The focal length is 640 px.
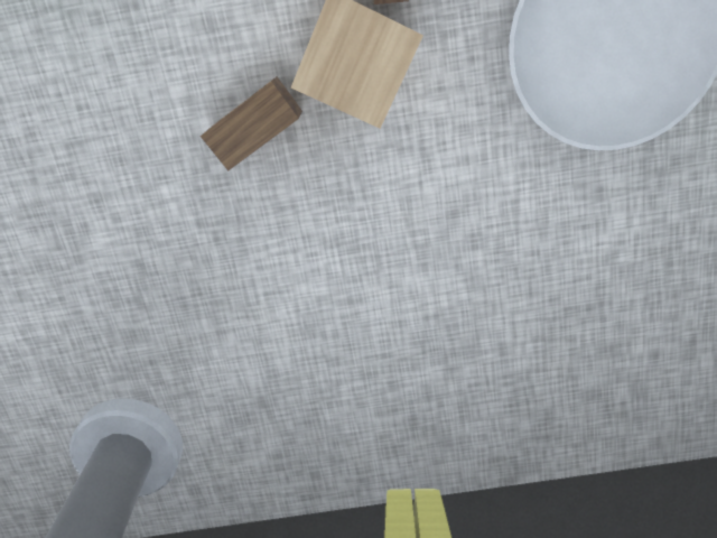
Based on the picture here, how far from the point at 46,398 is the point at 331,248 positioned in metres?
0.275

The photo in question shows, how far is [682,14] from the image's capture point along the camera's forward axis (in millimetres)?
415

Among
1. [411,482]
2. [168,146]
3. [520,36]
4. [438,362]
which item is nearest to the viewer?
[520,36]

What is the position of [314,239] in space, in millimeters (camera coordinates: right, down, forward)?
(-33, -22, 482)

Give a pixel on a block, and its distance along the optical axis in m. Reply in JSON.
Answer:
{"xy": [356, 61], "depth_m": 0.376}

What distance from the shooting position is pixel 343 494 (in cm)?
57.6

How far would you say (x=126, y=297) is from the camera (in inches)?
19.64

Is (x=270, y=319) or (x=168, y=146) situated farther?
(x=270, y=319)

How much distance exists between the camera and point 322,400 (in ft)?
1.762

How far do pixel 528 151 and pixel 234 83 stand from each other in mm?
212

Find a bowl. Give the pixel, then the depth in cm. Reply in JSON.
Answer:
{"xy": [612, 66], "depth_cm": 43.2}

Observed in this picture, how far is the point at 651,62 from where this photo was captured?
16.98 inches

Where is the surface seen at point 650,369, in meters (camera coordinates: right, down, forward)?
(0.242, 0.083, 0.529)

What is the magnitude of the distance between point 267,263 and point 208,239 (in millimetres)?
47

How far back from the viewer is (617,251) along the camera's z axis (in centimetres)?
48.8

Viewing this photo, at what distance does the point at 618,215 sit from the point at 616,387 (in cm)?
15.2

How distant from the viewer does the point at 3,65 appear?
432mm

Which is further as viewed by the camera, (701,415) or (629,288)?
(701,415)

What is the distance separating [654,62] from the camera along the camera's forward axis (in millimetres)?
431
